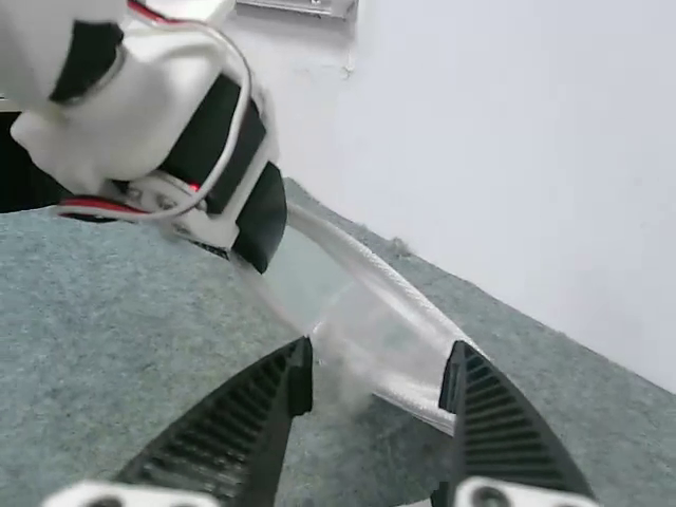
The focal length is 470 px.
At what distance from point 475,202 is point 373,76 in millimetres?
190

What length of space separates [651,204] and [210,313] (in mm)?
350

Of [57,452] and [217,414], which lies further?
[57,452]

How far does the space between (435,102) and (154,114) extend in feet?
1.344

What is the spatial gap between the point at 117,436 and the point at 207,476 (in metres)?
0.230

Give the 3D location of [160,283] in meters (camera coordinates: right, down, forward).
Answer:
(-0.157, 0.025, 0.398)

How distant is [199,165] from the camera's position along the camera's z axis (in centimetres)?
12.6

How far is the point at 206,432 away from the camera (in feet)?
0.295

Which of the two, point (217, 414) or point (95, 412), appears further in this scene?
point (95, 412)

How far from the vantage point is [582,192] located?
39.9 centimetres

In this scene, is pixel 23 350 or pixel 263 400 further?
pixel 23 350

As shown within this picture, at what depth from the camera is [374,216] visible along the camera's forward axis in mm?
572

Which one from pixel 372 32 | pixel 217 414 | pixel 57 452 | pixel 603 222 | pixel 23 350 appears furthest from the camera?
pixel 372 32

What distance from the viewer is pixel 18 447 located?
25.7 centimetres

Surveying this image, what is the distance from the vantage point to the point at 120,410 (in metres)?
0.288

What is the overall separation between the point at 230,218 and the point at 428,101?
39.7cm

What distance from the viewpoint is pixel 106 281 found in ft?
1.279

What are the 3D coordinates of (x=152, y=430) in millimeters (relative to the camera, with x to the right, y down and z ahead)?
(-114, 103, 280)

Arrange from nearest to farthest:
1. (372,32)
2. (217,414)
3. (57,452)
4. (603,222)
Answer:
(217,414) < (57,452) < (603,222) < (372,32)

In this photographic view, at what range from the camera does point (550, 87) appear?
402 millimetres

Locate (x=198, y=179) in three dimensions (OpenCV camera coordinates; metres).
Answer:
(-0.040, -0.020, 0.127)

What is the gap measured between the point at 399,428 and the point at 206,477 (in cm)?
24.6

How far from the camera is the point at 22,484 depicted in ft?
0.789
